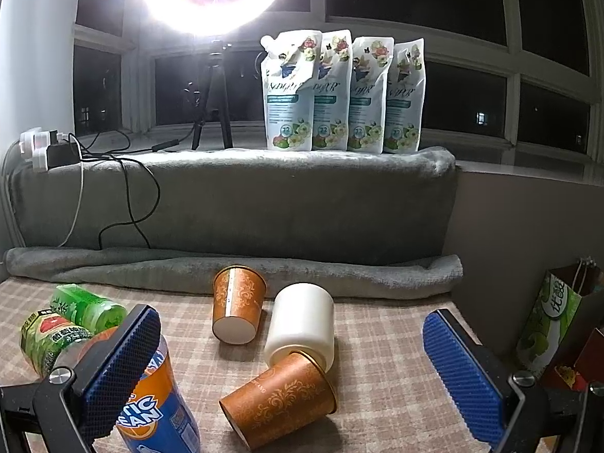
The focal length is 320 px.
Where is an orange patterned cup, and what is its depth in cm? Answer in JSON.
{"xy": [237, 308], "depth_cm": 34.5}
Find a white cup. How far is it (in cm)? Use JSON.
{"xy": [300, 324], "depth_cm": 29.9}
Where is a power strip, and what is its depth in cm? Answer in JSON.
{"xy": [46, 151], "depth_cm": 44.1}
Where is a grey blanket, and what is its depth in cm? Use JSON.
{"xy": [236, 202], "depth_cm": 46.0}
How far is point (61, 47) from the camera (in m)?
0.588
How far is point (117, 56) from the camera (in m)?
0.974
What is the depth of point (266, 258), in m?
0.463
